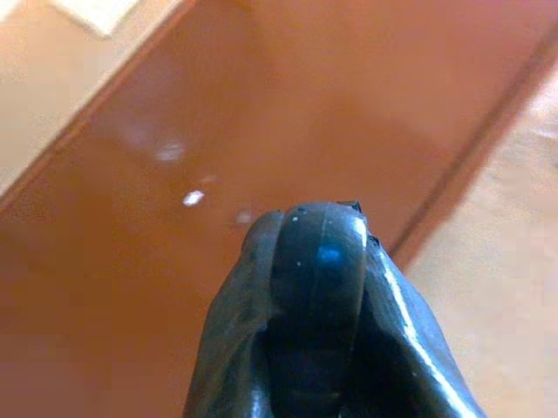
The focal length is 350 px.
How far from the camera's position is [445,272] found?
1.942ft

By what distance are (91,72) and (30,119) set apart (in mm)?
196

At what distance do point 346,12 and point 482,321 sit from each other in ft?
2.257

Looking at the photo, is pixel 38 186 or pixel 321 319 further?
pixel 38 186

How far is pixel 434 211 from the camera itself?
0.627 m

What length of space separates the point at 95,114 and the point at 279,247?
0.957 meters

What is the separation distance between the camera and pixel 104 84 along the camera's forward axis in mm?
888

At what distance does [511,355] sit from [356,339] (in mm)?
615

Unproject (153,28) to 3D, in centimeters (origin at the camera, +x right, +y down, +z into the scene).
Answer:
(-31.8, -44.1, 88.9)

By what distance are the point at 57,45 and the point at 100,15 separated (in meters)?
0.135

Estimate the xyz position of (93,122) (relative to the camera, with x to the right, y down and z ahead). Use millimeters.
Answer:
(-457, -200, 869)

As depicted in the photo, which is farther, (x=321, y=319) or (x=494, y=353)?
(x=494, y=353)

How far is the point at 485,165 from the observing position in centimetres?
64.1

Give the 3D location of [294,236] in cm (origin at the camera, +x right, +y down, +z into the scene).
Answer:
(0.3, 0.6, 6.4)

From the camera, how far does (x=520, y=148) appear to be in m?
0.636

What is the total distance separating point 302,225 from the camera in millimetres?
65

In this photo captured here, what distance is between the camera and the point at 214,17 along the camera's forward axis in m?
0.874

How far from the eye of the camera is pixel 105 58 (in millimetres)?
894

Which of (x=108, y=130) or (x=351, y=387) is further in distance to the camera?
(x=108, y=130)

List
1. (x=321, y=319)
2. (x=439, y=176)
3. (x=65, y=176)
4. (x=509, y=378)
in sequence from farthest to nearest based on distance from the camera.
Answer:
(x=65, y=176) → (x=439, y=176) → (x=509, y=378) → (x=321, y=319)

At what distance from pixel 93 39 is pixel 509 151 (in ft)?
3.201

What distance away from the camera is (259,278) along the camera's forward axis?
68 millimetres

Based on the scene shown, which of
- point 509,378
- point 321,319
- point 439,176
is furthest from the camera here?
point 439,176
